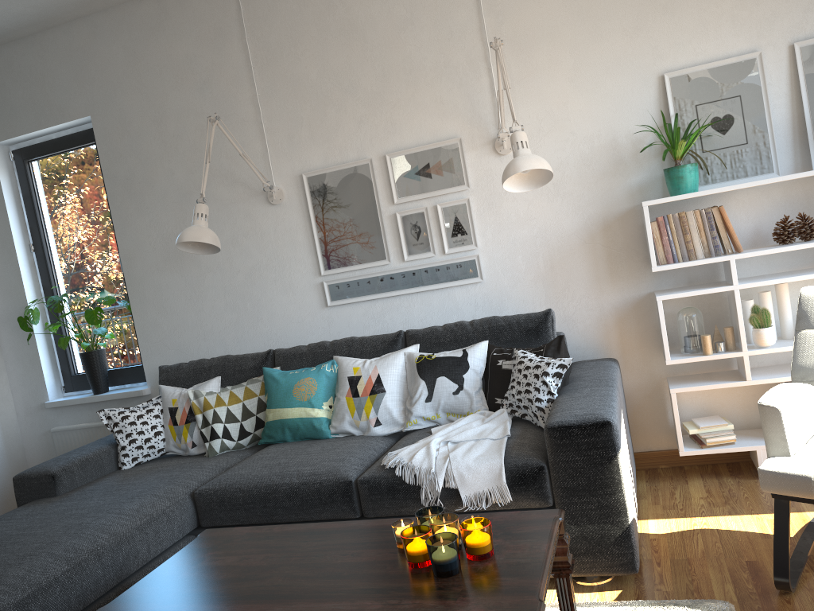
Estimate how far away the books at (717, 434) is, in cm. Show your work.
Edges: (696, 436), (733, 431)
Physical size ~ 16.3 cm
Apparent size = sqrt((733 - 696)**2 + (436 - 431)**2) = 37 px
Focal length ~ 700 px
Distance = focal length * physical size / apparent size = 700 * 16.3 / 37 = 308.4 cm
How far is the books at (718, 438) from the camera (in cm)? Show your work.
Edges: (702, 441), (736, 437)
Physical size ~ 15.0 cm
Apparent size = sqrt((736 - 702)**2 + (441 - 437)**2) = 34 px
Distance = focal length * physical size / apparent size = 700 * 15.0 / 34 = 308.8 cm
